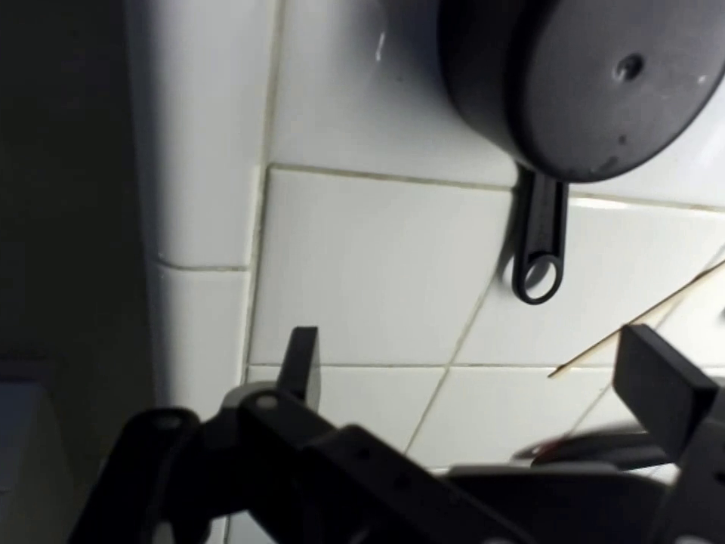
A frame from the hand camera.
(1) Quick one: depth of the upturned pot at [627, 99] (centimeters)?
Solution: 15.1 centimetres
(2) Quick one: depth of the spot at pixel [255, 409] (centimeters)?
Solution: 11.1 centimetres
(3) Quick one: depth of the spot at pixel [655, 320] (centimeters)?
Solution: 30.0 centimetres
(4) Quick one: depth of the spot at pixel [384, 187] (centimeters)?
Solution: 20.7 centimetres
(5) Quick one: depth of the spot at pixel [648, 179] (centimeters)?
Solution: 22.8 centimetres
